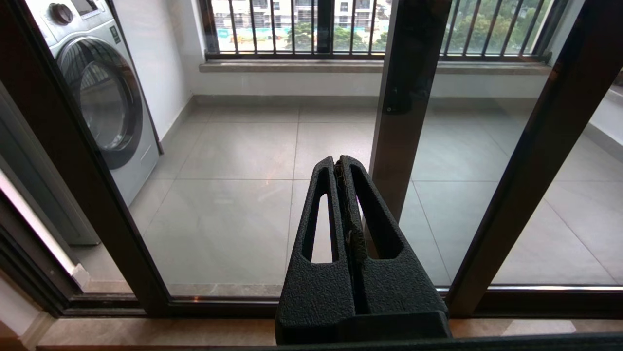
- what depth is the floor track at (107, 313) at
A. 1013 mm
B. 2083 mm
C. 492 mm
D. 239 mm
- A
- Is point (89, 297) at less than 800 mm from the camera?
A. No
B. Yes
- A
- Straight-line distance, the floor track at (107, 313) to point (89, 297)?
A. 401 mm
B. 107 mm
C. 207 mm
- B
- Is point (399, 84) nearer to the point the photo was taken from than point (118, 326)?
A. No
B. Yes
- B
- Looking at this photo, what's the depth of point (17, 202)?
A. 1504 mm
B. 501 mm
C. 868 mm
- C
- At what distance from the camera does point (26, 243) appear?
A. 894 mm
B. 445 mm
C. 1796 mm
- A
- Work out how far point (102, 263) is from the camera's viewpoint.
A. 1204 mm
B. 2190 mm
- A
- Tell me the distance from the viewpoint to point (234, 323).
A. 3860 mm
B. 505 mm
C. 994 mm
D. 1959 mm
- C
